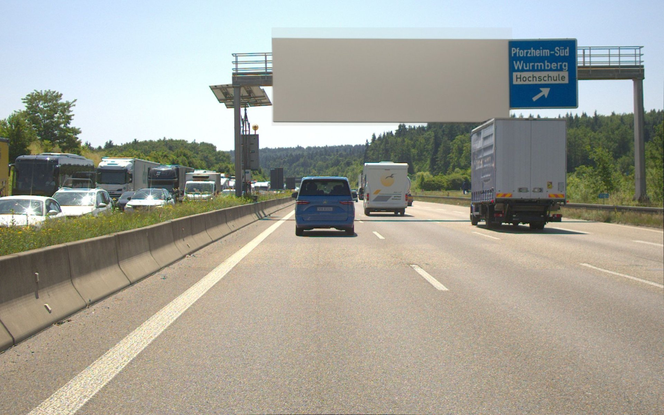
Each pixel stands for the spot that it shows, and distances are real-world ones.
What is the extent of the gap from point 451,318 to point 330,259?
10494mm

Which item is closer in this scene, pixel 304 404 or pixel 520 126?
pixel 304 404

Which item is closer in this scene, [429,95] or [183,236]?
[183,236]

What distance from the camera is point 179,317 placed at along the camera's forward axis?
1341 cm

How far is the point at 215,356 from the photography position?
34.1 feet

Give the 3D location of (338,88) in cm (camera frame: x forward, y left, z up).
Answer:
(5981, -44, 576)

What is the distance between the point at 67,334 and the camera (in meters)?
11.8

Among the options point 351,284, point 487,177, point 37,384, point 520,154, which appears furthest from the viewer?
point 487,177

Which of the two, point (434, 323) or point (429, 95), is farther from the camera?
point (429, 95)

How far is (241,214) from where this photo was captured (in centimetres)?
4137

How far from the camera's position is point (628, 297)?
15846 mm

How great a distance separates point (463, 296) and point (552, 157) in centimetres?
2546

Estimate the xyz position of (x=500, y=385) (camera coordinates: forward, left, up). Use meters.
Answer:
(9.03, -1.30, -1.37)

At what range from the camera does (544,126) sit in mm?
40582

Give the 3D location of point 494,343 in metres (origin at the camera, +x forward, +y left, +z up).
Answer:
(11.26, -1.57, -1.32)

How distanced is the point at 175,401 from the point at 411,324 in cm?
483

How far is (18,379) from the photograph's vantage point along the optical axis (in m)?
9.28

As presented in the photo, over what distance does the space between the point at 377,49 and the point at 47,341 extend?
4956 cm

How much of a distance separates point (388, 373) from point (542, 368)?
130 centimetres

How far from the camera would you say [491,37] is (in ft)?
196

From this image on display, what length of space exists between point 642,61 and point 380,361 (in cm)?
5311

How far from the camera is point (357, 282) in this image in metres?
18.4

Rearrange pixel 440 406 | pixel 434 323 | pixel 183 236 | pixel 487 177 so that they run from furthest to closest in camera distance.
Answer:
pixel 487 177, pixel 183 236, pixel 434 323, pixel 440 406
